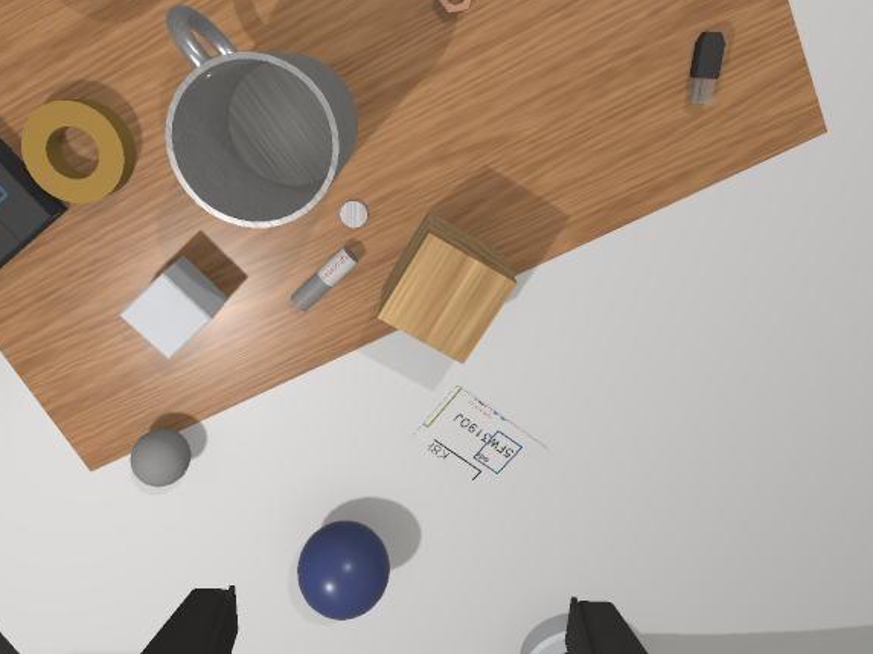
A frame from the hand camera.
**Question:** How far away does the battery sit from the point where this was shot? Measure in inches. Number only.
**Answer:** 17.5

**Question:** Going 27 in along the direction the fingers point: short of the spot at pixel (657, 296) still?
**Answer:** no

**Question:** What's the left-right and up-down distance between where the gripper is pointing and the mug? Measure in inches. Number only. Use signs: + is left and up.
**Answer:** (4.0, 1.7)

**Question:** Could you work out how far sideways the hand needs to shift to line up with the roll of tape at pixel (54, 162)? Measure in inches. Number only. Positive means left.
**Answer:** 8.8

**Question:** How much more must the gripper move forward for its fingers to be level with the mug? Measure in inches. Number only.
**Answer:** 13.2

**Question:** Relative to the gripper, how far over to the left or right is the block at (445, 288)? Measure in inches. Number only. Positive means left.
**Answer:** -0.7

